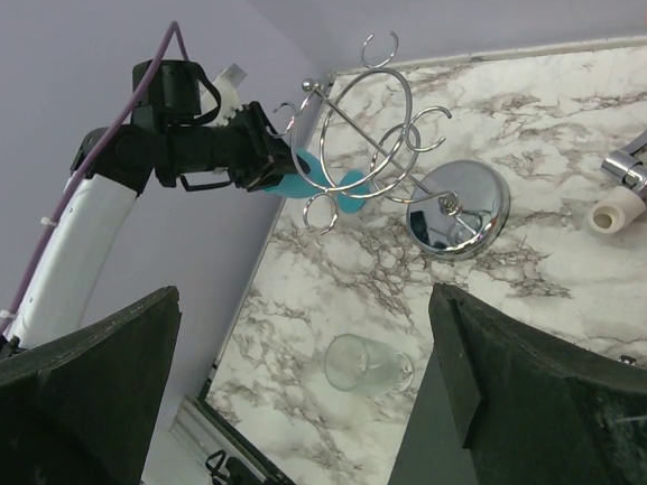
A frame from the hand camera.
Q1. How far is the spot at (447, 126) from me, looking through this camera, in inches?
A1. Roughly 27.0 in

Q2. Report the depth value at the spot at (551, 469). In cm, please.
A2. Roughly 7.5 cm

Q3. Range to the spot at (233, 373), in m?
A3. Roughly 0.821 m

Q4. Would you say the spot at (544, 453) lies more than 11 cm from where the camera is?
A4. No

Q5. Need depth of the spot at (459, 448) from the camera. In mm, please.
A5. Roughly 477 mm

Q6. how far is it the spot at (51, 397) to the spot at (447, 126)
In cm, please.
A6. Roughly 68.6 cm

